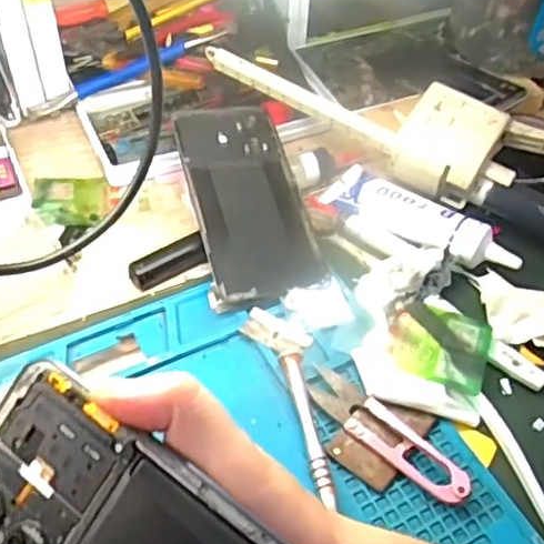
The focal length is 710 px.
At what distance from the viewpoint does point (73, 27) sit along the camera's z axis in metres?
0.573

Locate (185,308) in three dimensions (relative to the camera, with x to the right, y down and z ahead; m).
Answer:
(-0.051, 0.022, 0.424)

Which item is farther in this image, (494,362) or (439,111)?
(439,111)

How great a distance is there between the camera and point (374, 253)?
46.1 cm

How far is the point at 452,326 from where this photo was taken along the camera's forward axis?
16.29 inches

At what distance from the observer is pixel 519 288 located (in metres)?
0.428

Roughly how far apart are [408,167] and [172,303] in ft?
0.602

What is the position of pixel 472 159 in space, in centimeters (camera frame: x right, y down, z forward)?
(13.1, -7.4, 45.8)

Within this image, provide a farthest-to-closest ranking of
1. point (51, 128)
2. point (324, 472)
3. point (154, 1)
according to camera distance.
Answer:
point (154, 1) → point (51, 128) → point (324, 472)

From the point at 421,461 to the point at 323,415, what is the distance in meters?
0.056

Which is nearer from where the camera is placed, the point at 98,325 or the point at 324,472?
the point at 324,472

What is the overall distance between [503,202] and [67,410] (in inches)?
12.80

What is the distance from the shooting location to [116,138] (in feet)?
1.716

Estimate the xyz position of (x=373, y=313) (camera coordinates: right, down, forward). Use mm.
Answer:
(61, 25, 422)

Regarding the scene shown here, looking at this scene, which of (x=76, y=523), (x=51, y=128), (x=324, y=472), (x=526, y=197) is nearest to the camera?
(x=76, y=523)

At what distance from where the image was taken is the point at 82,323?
415mm

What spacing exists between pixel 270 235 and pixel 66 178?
158 millimetres

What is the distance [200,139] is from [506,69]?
0.274 metres

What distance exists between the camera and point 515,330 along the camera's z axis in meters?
0.429

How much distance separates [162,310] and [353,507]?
0.158 meters

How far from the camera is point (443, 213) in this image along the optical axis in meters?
0.457

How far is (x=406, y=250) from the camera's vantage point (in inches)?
17.85

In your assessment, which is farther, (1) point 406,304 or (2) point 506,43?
(2) point 506,43
